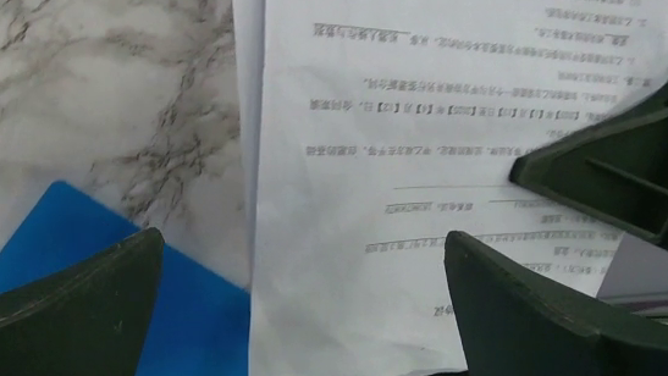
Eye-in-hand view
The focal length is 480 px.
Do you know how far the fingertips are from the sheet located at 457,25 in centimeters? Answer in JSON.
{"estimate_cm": 11.4}
